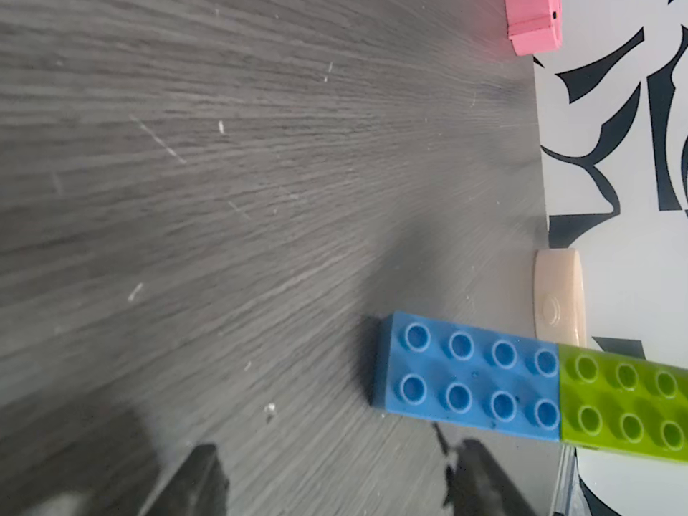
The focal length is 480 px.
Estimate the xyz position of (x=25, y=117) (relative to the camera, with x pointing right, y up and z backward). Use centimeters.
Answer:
(-5.2, 2.2, -7.4)

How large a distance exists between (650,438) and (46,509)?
0.170m

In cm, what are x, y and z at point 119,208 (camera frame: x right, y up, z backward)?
(-4.3, 0.9, -9.0)

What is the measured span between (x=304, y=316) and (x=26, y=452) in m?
0.079

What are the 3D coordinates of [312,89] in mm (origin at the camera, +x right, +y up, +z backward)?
(-10, 51, -149)

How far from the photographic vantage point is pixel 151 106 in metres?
0.096

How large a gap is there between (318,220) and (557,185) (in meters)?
0.624

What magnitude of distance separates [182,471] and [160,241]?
0.133 feet

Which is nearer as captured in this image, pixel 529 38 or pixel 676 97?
pixel 529 38

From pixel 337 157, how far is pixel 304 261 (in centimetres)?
3.9

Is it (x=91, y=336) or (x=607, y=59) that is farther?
(x=607, y=59)

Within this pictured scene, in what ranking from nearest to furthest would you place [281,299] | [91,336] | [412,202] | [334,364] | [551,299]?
[91,336] → [281,299] → [334,364] → [412,202] → [551,299]

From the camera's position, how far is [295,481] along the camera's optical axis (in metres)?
0.142

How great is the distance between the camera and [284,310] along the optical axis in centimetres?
13.7

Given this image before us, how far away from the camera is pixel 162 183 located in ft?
0.323

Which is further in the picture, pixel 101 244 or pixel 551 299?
pixel 551 299

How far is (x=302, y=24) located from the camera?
0.470 feet

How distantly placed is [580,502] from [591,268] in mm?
299

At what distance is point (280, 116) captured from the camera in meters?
0.134

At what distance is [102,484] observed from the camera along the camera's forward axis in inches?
3.51

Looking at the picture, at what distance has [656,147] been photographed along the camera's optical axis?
24.38 inches

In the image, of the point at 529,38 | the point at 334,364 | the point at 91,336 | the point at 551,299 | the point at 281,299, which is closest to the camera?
the point at 91,336

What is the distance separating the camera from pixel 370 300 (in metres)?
0.183
